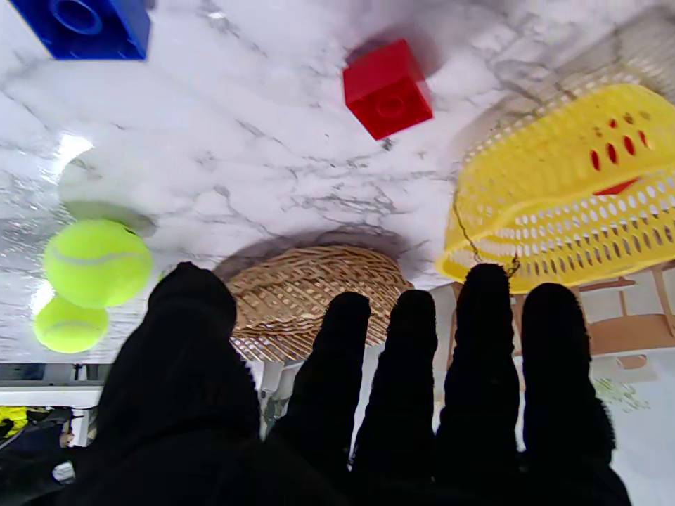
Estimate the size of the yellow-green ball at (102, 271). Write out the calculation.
True span: about 6.2 cm
Edge pixels: (71, 225), (123, 302)
Span in pixels = sqrt((123 - 71)^2 + (302 - 225)^2) = 93 px
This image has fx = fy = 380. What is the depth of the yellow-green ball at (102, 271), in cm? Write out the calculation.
Depth = focal length * true span / span in pixels = 380 * 6.2 / 93 = 25.3 cm
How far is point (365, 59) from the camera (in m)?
0.17
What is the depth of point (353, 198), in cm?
29.1
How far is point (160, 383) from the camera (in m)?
0.06
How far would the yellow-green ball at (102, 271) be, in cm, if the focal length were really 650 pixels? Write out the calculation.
Depth = focal length * true span / span in pixels = 650 * 6.2 / 93 = 43.3 cm
